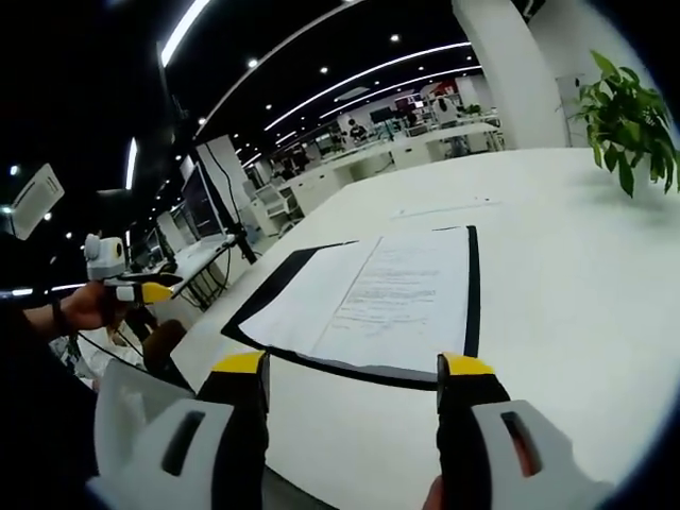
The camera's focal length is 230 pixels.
- pixel (512, 207) to the folder at (278, 289) dist: 553 millimetres
- pixel (440, 254) to pixel (454, 174) straight line: 511 millimetres
- pixel (469, 166) / pixel (360, 345) distance: 814 millimetres
- farther from viewpoint pixel (469, 166) vs the folder at (278, 289): Pixel (469, 166)
- pixel (512, 207) z distance from camera: 382 millimetres
- distance from camera to pixel (193, 184): 557 millimetres
- camera range gap pixel (454, 174) over pixel (360, 345): 441 millimetres
